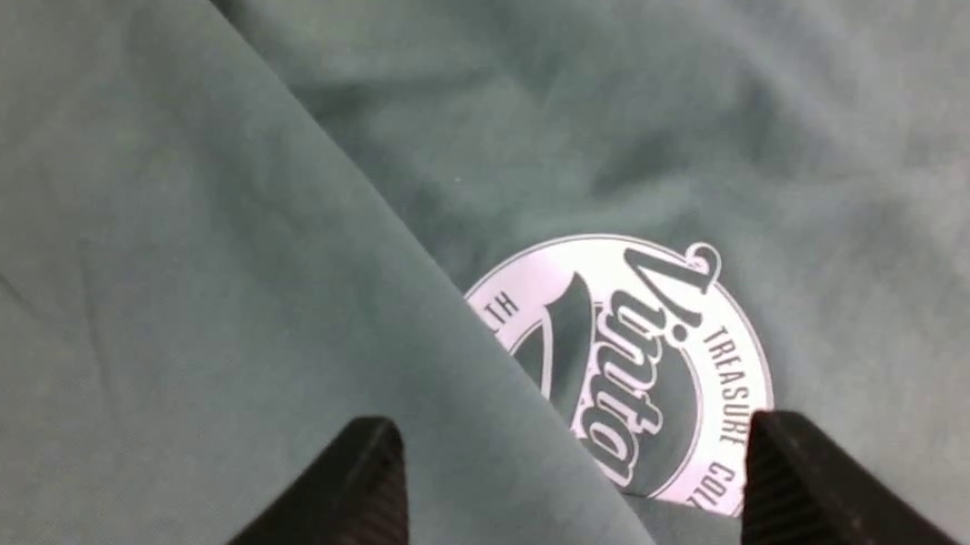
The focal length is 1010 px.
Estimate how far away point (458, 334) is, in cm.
23.9
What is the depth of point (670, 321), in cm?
24.5
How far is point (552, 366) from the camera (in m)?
0.241
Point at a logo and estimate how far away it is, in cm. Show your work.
Position in the image: (610, 311)
Edges: (571, 425), (731, 298)
Apparent span = √((731 - 571)² + (425 - 298)²) = 204 px
Actual span ≈ 5.0 cm
Depth = focal length · actual span / apparent span = 1010 · 5.0 / 204 = 24.8 cm
